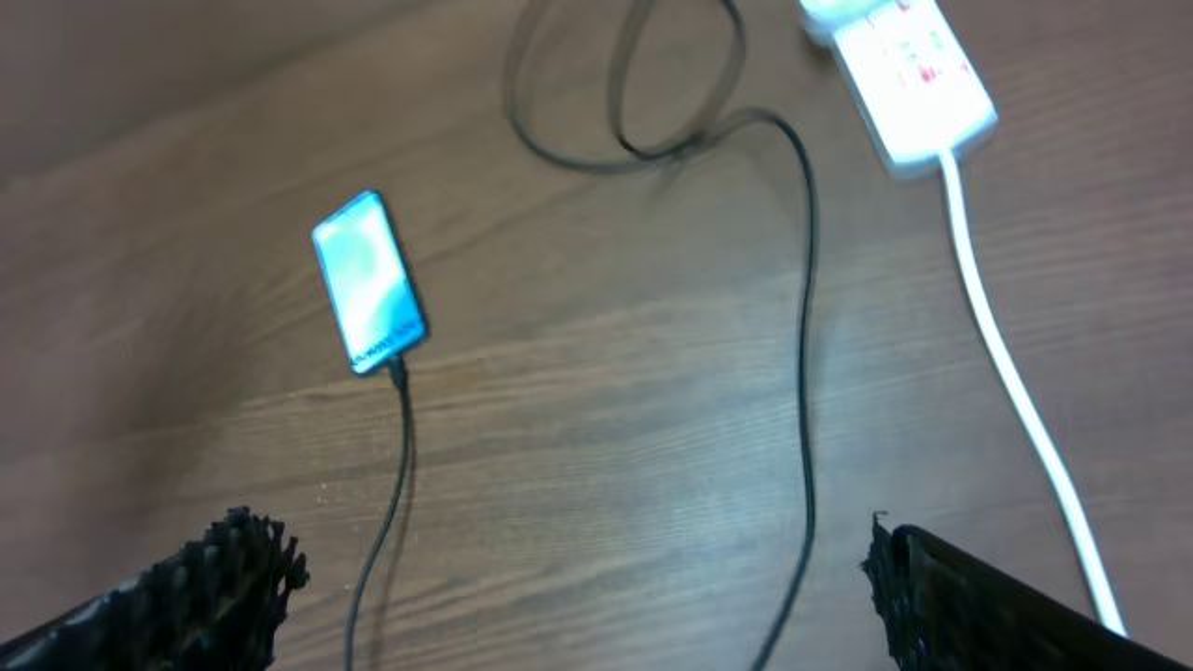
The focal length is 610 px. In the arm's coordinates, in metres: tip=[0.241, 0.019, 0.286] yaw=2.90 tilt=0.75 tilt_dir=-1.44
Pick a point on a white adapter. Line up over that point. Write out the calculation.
White adapter: at (918, 86)
Spot straight below the gripper: (754, 511)
Gap right in the picture: about 0.118 m
Gap up in the picture: about 0.256 m
Picture right, in the arm's axes = (cos(yaw), sin(yaw)) = (cos(2.90), sin(2.90)) = (-0.971, 0.239)
Picture up, in the arm's axes = (-sin(yaw), cos(yaw)) = (-0.239, -0.971)
Move = gap right * picture right + gap up * picture up = 0.118 * (-0.971, 0.239) + 0.256 * (-0.239, -0.971) = (-0.176, -0.220) m
Target = tip + move = (0.241, 0.019) + (-0.176, -0.220) = (0.065, -0.201) m
Distance to move = sqrt((-0.176)^2 + (-0.220)^2) = 0.282 m
Lined up to begin with (within 0.02 m)? 0.282 >= 0.02, so no
